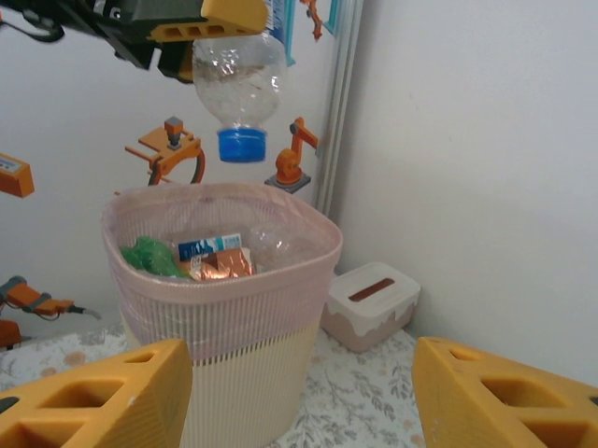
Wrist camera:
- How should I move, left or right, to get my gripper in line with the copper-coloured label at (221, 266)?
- left
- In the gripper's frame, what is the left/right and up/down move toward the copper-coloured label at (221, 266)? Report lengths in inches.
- left by 3.8in, down by 6.9in
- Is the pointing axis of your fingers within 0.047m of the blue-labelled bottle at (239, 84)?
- no
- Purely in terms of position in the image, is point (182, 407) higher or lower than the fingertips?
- lower
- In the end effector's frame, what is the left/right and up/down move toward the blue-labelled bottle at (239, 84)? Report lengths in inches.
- left by 1.4in, up by 2.0in
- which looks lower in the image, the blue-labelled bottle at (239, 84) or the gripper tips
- the gripper tips
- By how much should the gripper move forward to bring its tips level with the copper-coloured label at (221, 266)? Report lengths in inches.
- about 12.3in
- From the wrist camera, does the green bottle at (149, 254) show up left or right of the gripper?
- left
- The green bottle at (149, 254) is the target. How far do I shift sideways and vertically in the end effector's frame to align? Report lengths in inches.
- left by 6.6in, down by 5.5in
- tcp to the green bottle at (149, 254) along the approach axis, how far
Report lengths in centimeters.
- about 28.3cm
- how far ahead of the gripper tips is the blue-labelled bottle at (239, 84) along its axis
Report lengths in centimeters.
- about 16.2cm
